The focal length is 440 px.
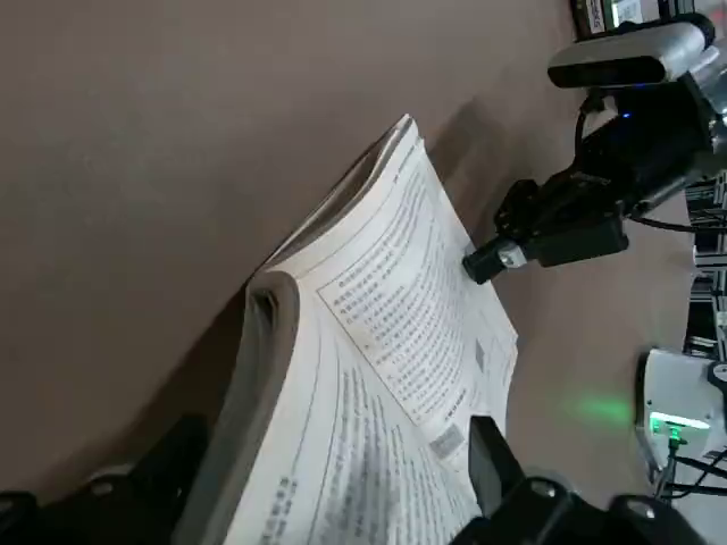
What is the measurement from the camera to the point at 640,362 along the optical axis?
76.5 cm

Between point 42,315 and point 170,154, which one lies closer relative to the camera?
point 42,315

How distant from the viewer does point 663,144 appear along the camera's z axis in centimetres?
30.3

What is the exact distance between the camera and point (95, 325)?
0.547 ft

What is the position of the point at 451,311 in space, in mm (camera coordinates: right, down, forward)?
(60, 23, 307)

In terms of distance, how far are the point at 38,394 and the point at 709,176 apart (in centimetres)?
41.0

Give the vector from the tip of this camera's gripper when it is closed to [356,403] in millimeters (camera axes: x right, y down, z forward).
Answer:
(4, 2, 29)

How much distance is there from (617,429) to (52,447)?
2.356 ft

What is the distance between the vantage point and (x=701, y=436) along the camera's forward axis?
0.686 metres

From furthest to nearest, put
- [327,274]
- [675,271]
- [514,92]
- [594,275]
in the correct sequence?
[675,271] > [594,275] > [514,92] > [327,274]

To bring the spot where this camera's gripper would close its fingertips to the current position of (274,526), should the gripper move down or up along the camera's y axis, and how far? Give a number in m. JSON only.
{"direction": "down", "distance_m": 0.019}

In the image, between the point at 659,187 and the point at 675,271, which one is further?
the point at 675,271

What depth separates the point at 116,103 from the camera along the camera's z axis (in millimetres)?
175

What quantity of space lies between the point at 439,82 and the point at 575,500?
0.318 meters

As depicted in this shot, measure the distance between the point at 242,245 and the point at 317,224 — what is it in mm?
43

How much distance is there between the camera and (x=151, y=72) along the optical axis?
185 mm

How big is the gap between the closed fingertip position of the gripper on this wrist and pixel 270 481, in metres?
0.035

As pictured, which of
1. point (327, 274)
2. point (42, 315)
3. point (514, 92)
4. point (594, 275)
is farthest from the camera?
point (594, 275)

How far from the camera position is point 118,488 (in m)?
0.096

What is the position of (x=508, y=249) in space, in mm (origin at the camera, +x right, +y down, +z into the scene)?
(106, -22, 327)

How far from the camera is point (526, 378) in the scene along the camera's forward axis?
0.432 metres

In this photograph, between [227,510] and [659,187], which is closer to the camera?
[227,510]

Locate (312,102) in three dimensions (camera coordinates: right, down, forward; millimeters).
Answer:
(-30, -99, 248)

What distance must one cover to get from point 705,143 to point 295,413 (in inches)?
12.80

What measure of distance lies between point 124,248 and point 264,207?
0.228 ft

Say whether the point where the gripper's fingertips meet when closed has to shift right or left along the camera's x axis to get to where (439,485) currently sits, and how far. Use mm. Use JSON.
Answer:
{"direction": "right", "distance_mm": 46}

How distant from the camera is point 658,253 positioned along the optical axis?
905 mm
